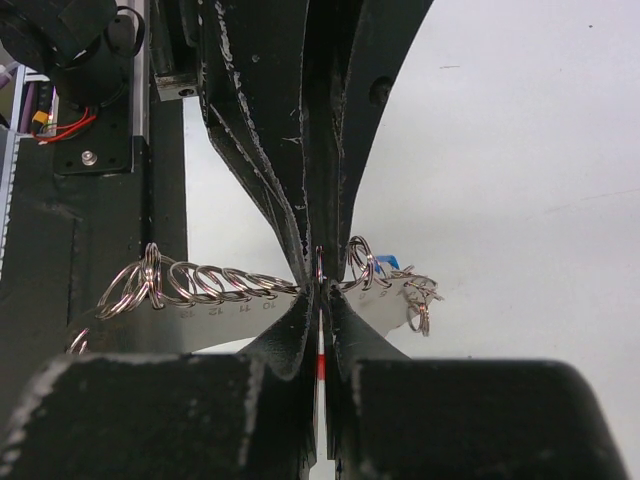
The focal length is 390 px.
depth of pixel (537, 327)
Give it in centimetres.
37.9 centimeters.
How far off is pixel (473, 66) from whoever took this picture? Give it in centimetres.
48.1 centimeters.
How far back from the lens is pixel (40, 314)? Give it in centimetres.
33.6 centimeters.
